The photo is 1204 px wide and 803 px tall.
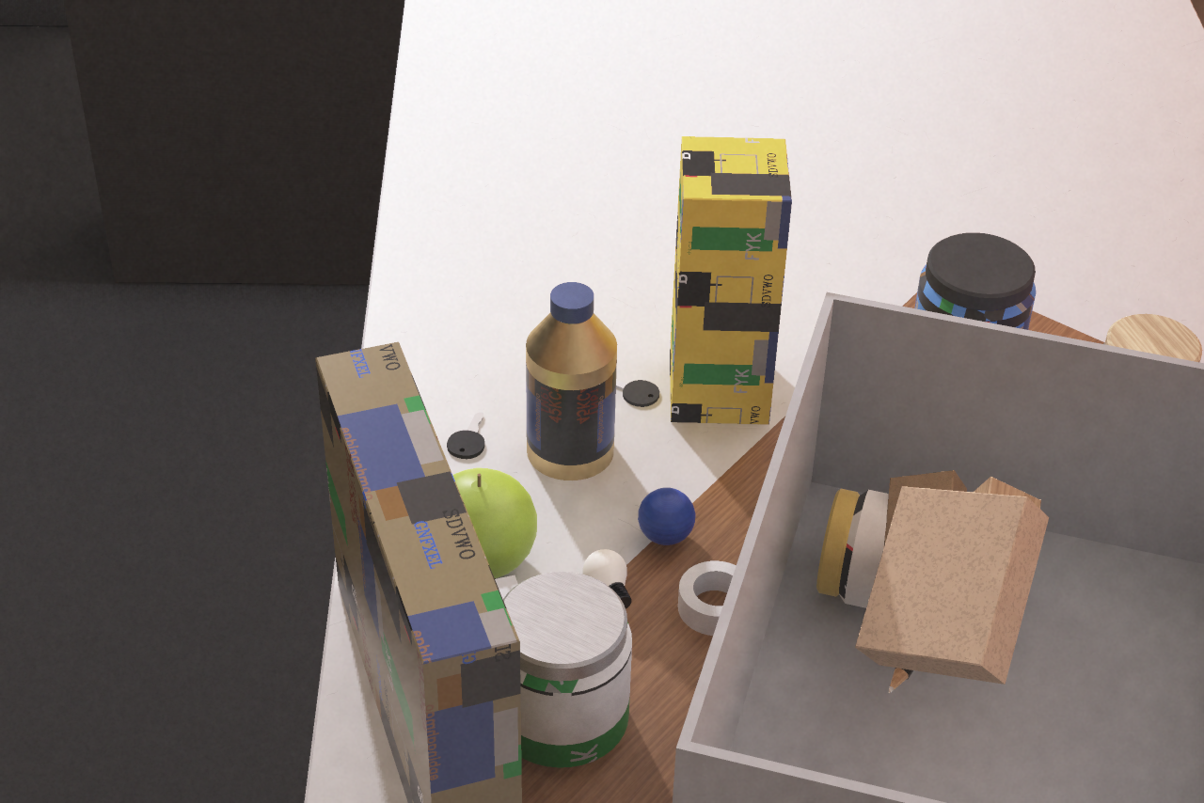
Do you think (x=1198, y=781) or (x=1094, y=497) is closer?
(x=1198, y=781)

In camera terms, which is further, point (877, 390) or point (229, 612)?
point (229, 612)

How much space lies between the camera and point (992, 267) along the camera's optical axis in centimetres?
139.4

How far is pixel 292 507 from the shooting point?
233.8 centimetres

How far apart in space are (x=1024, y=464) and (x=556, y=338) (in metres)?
0.332

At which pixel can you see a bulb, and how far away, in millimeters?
(609, 572), 1298 millimeters

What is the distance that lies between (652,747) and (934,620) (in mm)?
204

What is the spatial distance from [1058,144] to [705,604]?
0.674 metres

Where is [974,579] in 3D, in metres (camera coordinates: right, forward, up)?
(0.216, 1.131, -0.103)

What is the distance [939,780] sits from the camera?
1.202 metres

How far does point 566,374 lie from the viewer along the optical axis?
1.336m

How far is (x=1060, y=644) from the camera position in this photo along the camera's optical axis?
128.8cm

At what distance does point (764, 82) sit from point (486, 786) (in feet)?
2.991

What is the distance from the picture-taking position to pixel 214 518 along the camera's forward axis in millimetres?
2321

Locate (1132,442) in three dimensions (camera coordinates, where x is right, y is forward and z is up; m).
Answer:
(0.352, 1.297, -0.027)

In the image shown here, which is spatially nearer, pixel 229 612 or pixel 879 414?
pixel 879 414

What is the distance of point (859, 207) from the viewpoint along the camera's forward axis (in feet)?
5.457

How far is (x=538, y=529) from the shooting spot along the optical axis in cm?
136.4
